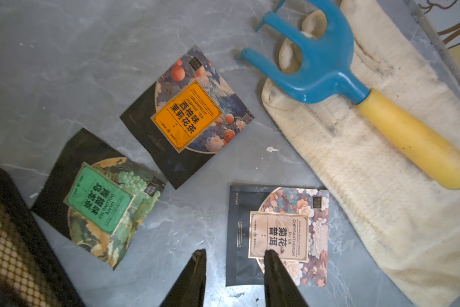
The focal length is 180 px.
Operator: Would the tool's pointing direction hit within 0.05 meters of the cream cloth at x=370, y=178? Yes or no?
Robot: No.
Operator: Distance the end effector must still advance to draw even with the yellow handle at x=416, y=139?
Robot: 7 centimeters.
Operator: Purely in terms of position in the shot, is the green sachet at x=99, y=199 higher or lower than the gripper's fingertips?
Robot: Higher.
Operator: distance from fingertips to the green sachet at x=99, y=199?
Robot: 13 centimeters.
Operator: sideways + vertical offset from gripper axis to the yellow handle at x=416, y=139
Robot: 14 centimeters right and 4 centimeters up.
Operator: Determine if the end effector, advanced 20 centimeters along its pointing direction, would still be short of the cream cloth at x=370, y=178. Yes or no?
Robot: No.
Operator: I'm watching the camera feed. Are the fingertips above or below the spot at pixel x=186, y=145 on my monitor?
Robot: Below.
